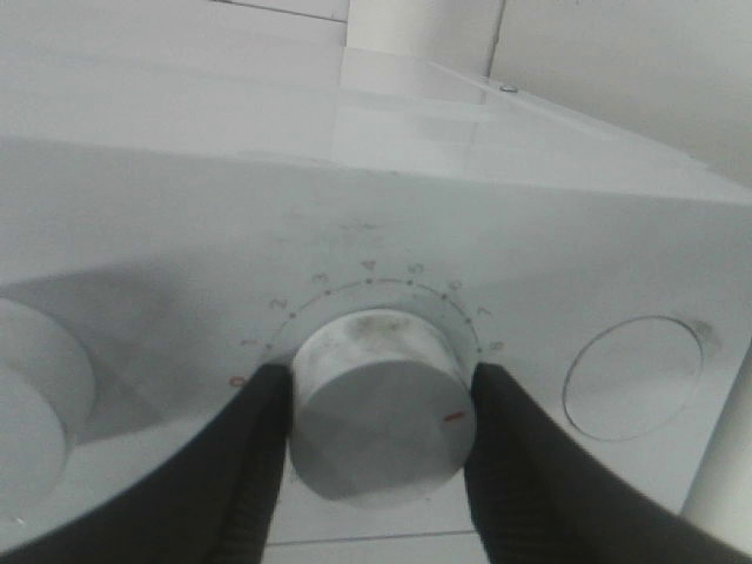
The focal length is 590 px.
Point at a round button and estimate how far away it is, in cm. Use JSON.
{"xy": [635, 377], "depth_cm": 13.2}
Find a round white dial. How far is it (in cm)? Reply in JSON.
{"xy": [377, 417], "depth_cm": 10.4}
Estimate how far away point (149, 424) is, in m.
0.118
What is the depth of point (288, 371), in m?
0.115
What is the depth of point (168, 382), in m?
0.115
